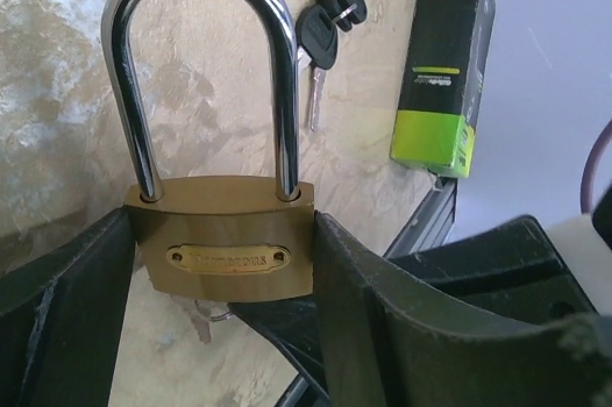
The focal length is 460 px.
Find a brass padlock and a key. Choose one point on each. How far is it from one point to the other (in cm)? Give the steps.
Brass padlock: pixel (222, 237), depth ≈ 13.3 cm
Key: pixel (315, 30), depth ≈ 24.5 cm
Gap in the image plane ≈ 10.0 cm
Depth gap = 24.5 - 13.3 = 11.2 cm
Distance = √(gap in the image plane² + depth gap²) = √(10.0² + 11.2²) = 15.0 cm
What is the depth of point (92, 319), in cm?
10.2
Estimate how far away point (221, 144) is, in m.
0.202
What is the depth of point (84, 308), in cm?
9.6
